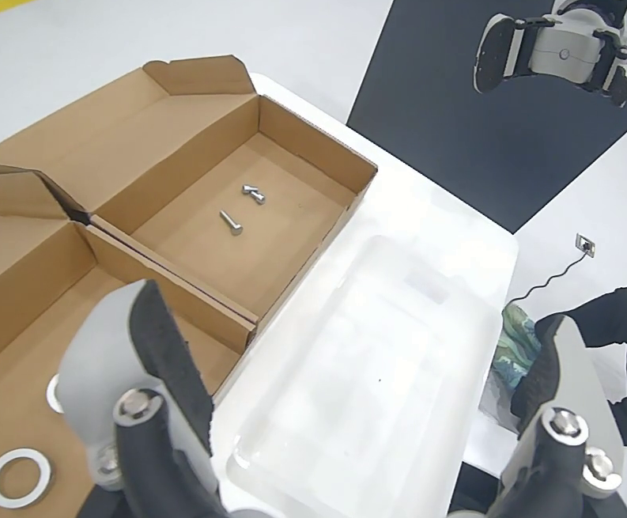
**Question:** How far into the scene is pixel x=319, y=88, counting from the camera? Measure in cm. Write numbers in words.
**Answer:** two hundred seven centimetres

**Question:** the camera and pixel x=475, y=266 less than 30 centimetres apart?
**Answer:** nope

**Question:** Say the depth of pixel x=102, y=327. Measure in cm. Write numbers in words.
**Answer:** nine centimetres

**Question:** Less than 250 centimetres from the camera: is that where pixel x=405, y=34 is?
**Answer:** yep

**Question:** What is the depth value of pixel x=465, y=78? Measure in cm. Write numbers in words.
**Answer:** one hundred eleven centimetres

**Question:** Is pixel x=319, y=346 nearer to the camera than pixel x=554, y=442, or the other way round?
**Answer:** pixel x=554, y=442

